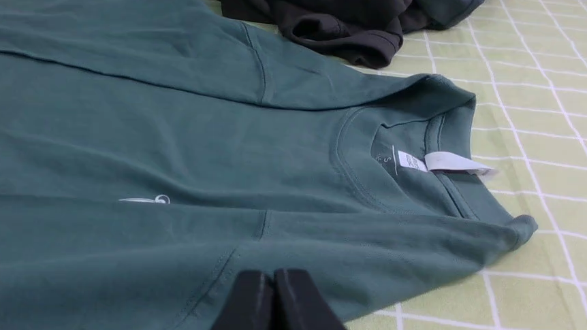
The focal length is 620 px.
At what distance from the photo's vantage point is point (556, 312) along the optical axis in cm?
33.2

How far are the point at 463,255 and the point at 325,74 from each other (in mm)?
222

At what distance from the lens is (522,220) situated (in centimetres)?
37.9

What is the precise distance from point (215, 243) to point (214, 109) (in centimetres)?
15.6

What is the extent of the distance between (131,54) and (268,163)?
0.171m

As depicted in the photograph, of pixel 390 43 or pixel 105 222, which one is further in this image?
pixel 390 43

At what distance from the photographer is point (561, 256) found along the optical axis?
367 mm

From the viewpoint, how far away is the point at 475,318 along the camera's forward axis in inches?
12.69

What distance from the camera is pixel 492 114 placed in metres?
0.498

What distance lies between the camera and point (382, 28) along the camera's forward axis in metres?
0.567

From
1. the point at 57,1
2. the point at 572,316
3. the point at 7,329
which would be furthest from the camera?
the point at 57,1

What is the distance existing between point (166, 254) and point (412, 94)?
25.2 centimetres

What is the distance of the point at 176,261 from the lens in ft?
1.045

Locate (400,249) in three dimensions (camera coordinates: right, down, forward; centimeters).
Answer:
(5.8, 4.6, 34.5)

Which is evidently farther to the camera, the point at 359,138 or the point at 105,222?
the point at 359,138

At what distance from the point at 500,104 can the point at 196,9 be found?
0.276 metres

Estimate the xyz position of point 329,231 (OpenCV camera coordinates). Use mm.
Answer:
(20, 38, 353)

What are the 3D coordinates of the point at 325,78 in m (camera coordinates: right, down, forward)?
(0.027, -0.072, 0.514)

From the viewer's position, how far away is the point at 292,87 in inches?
19.62

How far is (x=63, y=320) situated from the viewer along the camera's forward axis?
0.288m

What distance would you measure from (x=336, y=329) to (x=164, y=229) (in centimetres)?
26.8

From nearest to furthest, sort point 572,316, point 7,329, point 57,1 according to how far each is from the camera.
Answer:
point 7,329, point 572,316, point 57,1

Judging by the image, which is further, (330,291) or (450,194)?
(450,194)
